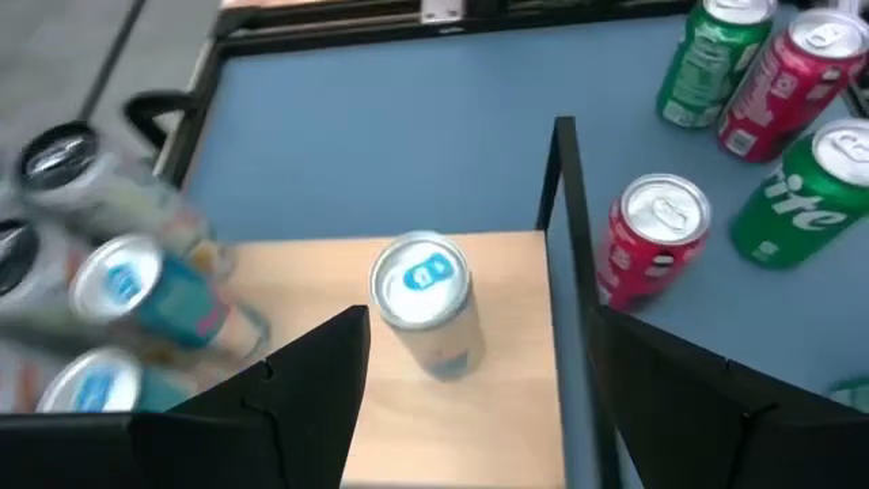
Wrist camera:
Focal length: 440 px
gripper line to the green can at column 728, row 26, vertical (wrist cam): Up by 10.5 centimeters.
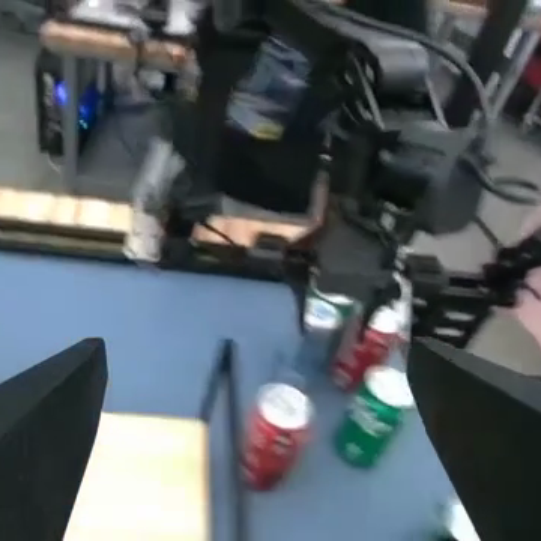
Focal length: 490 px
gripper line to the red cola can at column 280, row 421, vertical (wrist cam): Down by 24.9 centimeters.
